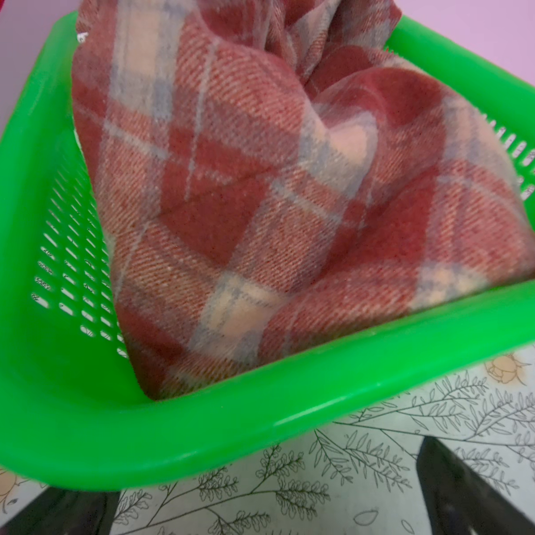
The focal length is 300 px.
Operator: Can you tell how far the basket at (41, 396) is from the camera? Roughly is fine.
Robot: 75 millimeters
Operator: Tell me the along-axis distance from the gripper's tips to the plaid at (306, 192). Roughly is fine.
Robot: 60 millimeters
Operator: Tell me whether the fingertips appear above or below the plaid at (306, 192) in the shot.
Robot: below
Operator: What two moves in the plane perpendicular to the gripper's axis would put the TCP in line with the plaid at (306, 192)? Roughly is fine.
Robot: right: 15 millimeters, up: 63 millimeters
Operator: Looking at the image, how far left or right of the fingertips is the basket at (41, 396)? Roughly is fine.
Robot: left: 57 millimeters
